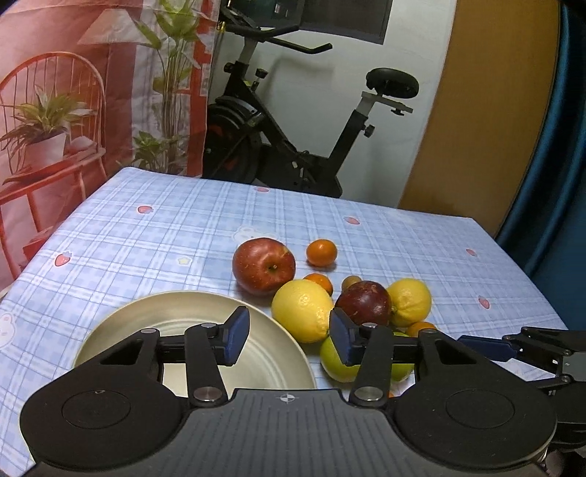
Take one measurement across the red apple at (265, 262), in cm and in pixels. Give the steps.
Real size ≈ 6.1 cm
Opposite edges: (238, 282), (286, 247)
Apparent size = √((286 - 238)² + (282 - 247)²) = 59 px
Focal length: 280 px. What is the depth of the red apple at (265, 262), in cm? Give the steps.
Depth = focal length × real size / apparent size = 280 × 6.1 / 59 = 28.9 cm
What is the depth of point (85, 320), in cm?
21.7
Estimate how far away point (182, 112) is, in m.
0.96
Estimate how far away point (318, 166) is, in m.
1.15
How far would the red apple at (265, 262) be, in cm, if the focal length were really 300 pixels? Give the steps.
Depth = focal length × real size / apparent size = 300 × 6.1 / 59 = 31.0 cm
